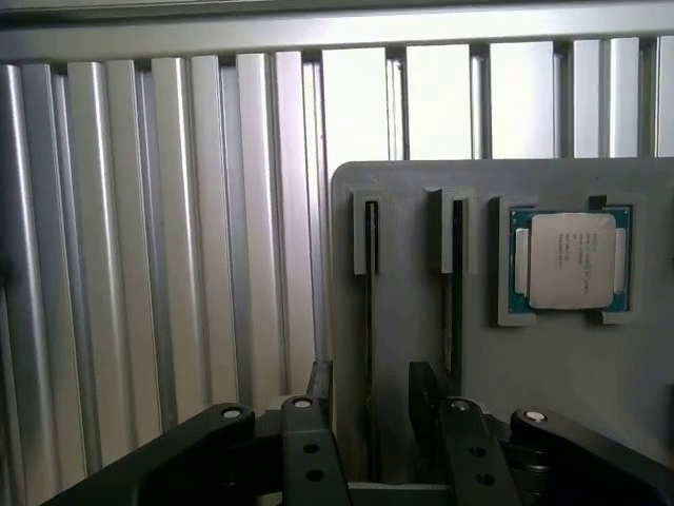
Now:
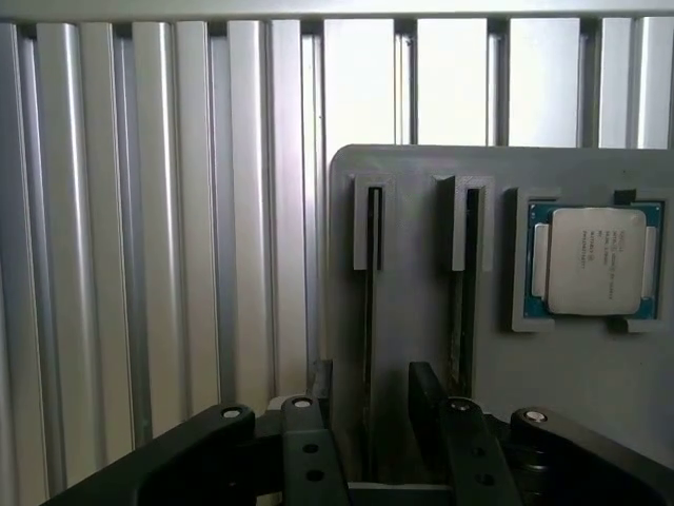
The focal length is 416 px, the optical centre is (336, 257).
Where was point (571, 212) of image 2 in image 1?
[548, 217]
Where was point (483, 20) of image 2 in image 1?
[466, 45]
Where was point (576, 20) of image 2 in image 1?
[549, 43]
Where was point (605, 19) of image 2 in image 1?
[575, 41]
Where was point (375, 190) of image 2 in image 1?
[371, 204]
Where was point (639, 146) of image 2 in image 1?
[611, 154]
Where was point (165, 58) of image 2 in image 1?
[182, 88]
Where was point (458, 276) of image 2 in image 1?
[448, 278]
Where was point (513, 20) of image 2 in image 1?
[492, 45]
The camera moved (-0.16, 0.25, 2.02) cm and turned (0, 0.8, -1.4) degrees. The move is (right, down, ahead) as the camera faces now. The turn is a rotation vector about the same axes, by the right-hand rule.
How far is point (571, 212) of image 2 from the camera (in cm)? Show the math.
Same point in image 1: (548, 217)
Lens distortion: small
Without the rotation = (548, 217) rotated by (0, -0.8, 1.4) degrees = (542, 222)
Shift in x = 542 - 571 = -29 px
Pixels from centre = 542 - 336 = 206 px
Depth = (focal length * move right - pixels from centre * move ahead) / shift = (416 * (-0.16) - 206 * 2.02) / (-29) = (-66.56 - 416.12) / (-29) = -482.68 / (-29) = 16.6 cm
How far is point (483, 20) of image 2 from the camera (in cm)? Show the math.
Same point in image 1: (466, 45)
Lens distortion: small
Without the rotation = (466, 45) rotated by (0, -0.8, 1.4) degrees = (465, 49)
Shift in y = 49 - 20 = 29 px
Pixels from centre = 49 - 257 = -208 px
Depth = (focal length * move down - pixels from centre * move ahead) / shift = (416 * 0.25 - (-208) * 2.02) / 29 = (104 - (-420.16)) / 29 = 524.16 / 29 = 18.1 cm
